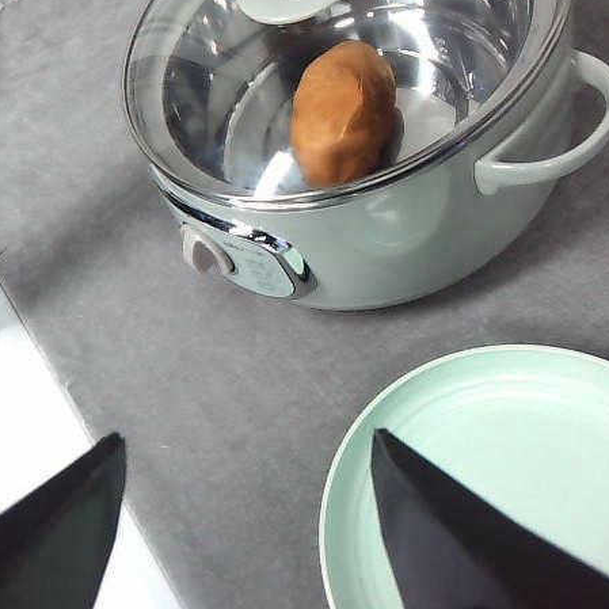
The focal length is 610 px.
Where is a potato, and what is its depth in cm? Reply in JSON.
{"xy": [345, 96], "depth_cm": 34.6}
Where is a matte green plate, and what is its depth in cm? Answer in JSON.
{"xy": [555, 434], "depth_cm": 32.3}
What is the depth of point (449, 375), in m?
0.342
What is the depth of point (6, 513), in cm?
9.2
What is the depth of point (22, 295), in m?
0.521
